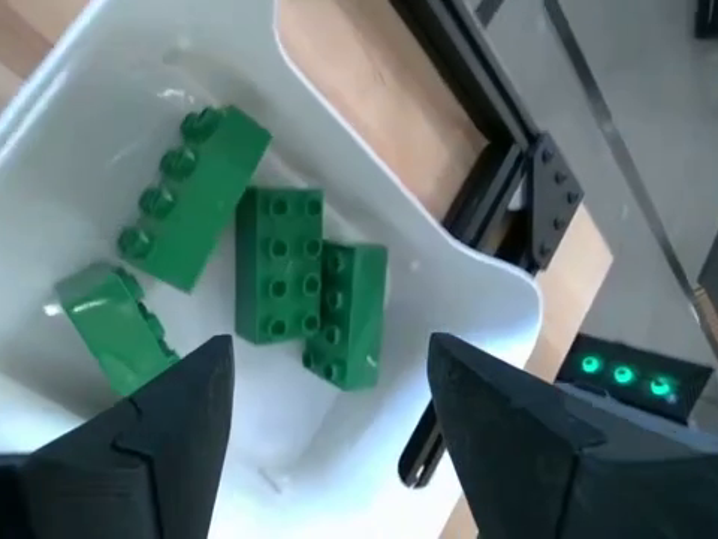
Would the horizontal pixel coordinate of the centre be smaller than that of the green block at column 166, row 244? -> no
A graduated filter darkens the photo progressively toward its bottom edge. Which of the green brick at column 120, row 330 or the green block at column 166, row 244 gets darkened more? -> the green brick
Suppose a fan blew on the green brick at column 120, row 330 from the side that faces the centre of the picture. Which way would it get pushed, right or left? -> left
